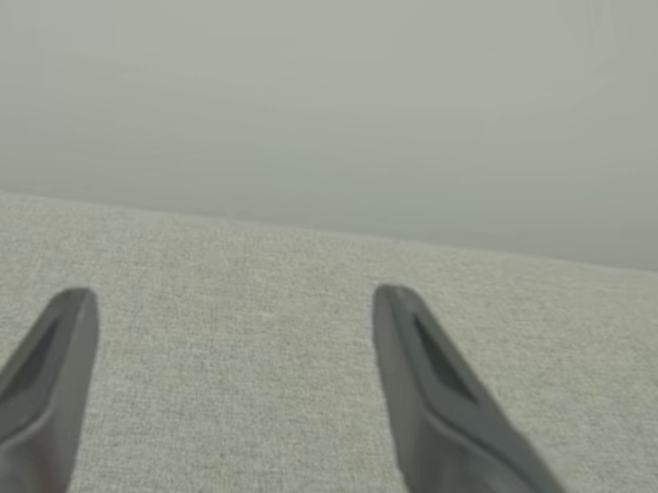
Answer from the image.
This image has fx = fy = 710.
Q: Which one is more distant from the lens: the surface at (93, 247) or the surface at (501, 73)? Reply in plain English.
A: Seen from the camera, of the surface at (93, 247) and the surface at (501, 73) the further one is the surface at (501, 73).
Q: Does the surface at (301, 475) fall at a range of less than 20 cm from the camera?
A: No
Q: Give the depth of the surface at (640, 479) relative to the camera. Reply in plain English.
A: The camera depth at the surface at (640, 479) is 32.0 cm.
Q: The surface at (339, 327) or the surface at (301, 260): which one is farther away from the camera? Reply in plain English.
A: In this photo, of the surface at (339, 327) and the surface at (301, 260), the more distant one is the surface at (301, 260).
Q: Range to the surface at (129, 166)? Reply in plain English.
A: The estimated depth of the surface at (129, 166) from the camera is 69.0 cm.
